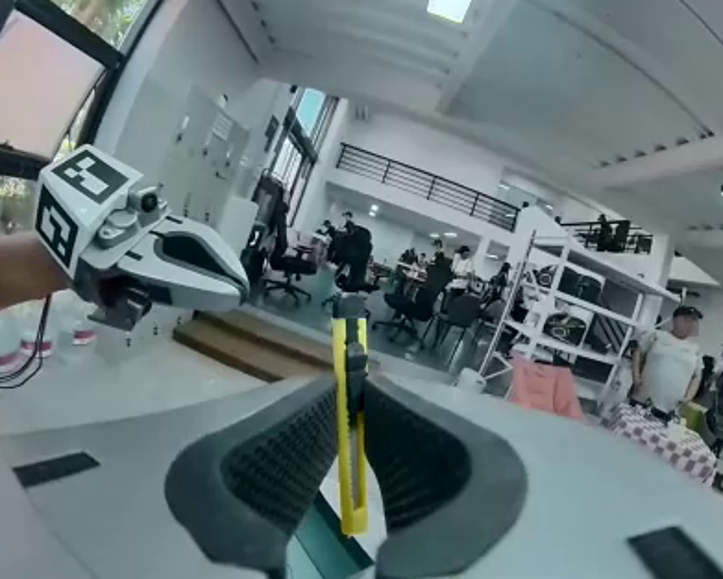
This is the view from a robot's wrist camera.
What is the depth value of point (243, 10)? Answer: Roughly 193.1 cm.
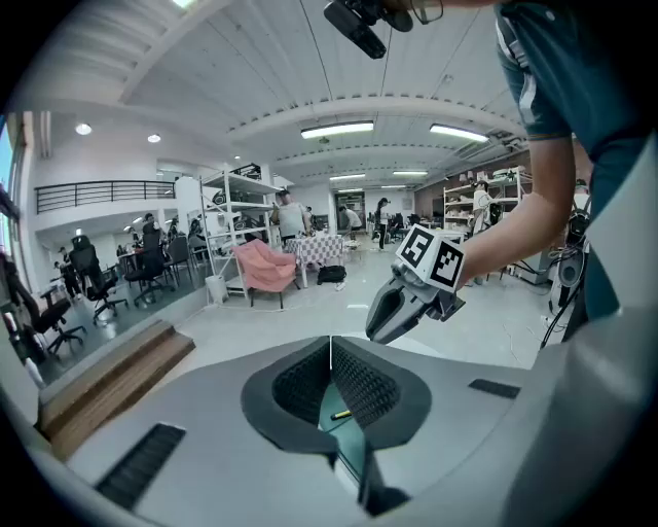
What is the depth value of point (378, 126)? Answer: Roughly 322.5 cm.
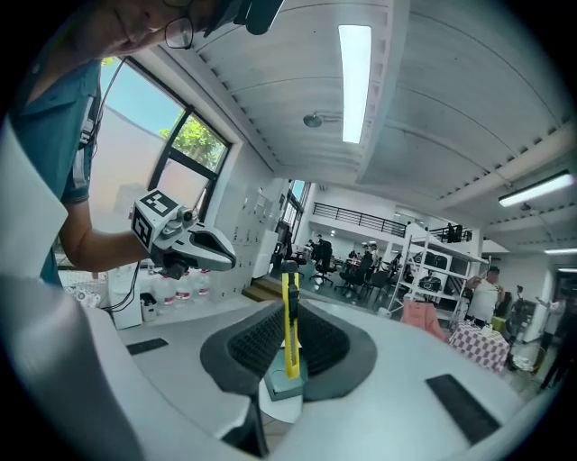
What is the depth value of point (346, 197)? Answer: Roughly 650.4 cm.
